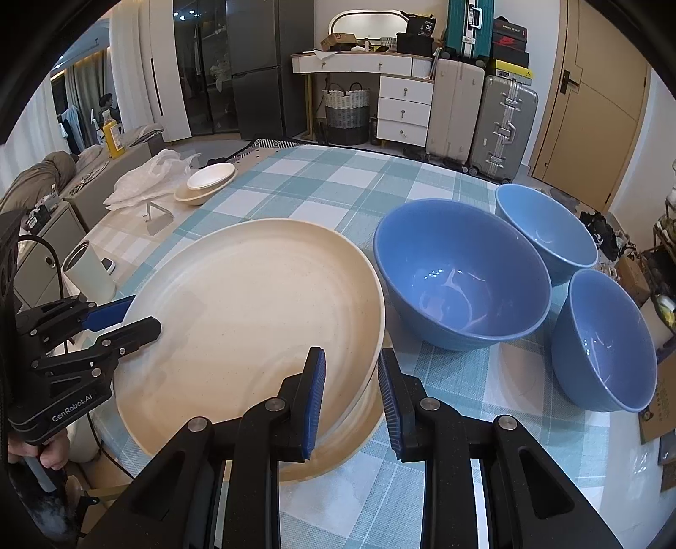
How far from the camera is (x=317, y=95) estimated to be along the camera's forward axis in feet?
6.149

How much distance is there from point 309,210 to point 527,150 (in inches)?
99.14

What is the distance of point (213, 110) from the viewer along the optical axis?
211.1cm

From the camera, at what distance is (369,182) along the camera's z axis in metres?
0.497

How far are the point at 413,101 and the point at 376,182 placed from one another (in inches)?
63.00

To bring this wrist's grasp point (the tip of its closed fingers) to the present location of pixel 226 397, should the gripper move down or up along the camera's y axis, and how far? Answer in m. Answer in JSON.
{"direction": "down", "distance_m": 0.028}

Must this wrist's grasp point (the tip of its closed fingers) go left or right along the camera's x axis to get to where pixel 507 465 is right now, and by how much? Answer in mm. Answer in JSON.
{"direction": "right", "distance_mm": 38}

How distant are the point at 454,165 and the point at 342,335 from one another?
201.5 centimetres

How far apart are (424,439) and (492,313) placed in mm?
254

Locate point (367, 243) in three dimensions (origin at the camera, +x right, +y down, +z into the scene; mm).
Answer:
(26, -73, 380)

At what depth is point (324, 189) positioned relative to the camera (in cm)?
47.7

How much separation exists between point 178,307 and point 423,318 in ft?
0.602

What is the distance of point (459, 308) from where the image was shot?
0.291 meters

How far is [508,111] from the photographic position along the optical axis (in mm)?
1204

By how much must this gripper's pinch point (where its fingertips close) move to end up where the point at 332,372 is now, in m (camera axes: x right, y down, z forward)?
(-0.011, 0.010, 0.015)

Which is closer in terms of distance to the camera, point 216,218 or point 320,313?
point 320,313

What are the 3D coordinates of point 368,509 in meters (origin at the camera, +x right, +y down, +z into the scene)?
(0.016, 0.194, 0.171)

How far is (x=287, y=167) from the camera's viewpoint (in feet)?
1.788

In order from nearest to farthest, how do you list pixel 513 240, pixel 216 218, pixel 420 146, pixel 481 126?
pixel 513 240, pixel 216 218, pixel 481 126, pixel 420 146

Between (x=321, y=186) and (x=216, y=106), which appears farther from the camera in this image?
(x=216, y=106)

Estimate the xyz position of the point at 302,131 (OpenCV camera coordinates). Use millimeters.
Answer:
(-462, -1584, 2153)

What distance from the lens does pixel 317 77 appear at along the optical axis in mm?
1709

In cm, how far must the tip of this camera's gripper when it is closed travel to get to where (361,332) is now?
2.4

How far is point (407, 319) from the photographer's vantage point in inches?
9.10

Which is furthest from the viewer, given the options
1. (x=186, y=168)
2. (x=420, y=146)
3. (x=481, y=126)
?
(x=420, y=146)

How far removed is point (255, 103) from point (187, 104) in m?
1.273
